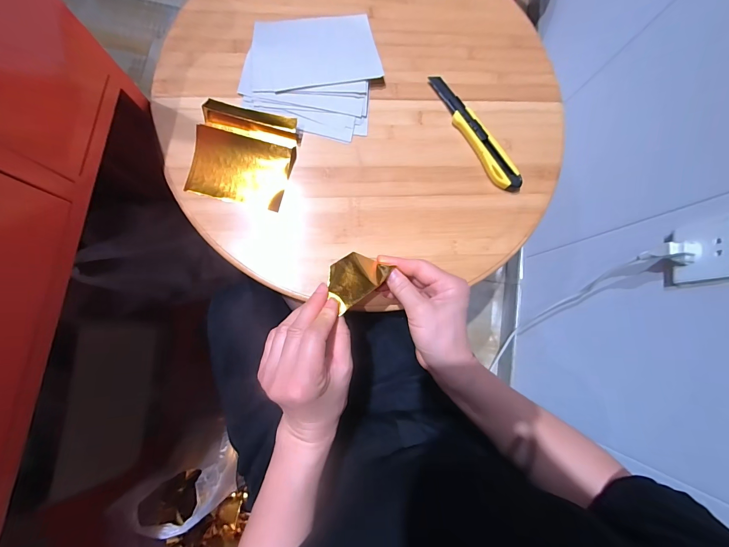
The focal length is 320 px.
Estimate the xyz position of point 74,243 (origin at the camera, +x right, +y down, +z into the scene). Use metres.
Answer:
(-0.309, -0.032, 0.341)

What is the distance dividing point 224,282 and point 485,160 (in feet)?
1.316

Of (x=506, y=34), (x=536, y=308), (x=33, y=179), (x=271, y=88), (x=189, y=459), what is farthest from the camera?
(x=536, y=308)

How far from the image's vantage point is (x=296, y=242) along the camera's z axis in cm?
41.8

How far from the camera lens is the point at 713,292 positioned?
43.7 centimetres

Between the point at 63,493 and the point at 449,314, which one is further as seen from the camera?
the point at 63,493

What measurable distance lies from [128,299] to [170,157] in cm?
36.2

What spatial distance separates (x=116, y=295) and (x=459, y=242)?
24.26 inches

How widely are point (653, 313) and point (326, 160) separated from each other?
575mm

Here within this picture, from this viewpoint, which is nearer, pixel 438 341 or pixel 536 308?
pixel 438 341

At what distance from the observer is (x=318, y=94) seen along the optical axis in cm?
43.5

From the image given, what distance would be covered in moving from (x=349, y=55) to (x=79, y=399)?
0.671m

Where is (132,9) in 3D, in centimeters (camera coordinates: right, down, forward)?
(-69.6, -79.2, 96.0)

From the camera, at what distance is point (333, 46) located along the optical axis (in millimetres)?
446

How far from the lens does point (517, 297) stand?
2.961ft

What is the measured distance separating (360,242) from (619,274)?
19.73 inches

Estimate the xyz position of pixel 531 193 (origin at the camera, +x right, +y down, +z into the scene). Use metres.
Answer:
(0.237, -0.114, 0.453)

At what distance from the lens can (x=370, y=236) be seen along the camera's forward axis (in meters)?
0.423

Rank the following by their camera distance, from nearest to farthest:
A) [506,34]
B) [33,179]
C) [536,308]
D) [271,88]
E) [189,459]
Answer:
[33,179] → [271,88] → [506,34] → [189,459] → [536,308]

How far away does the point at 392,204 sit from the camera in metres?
0.432

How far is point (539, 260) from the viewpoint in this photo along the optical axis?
0.836 metres

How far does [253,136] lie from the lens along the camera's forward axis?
1.364 ft

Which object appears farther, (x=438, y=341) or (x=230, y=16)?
(x=230, y=16)
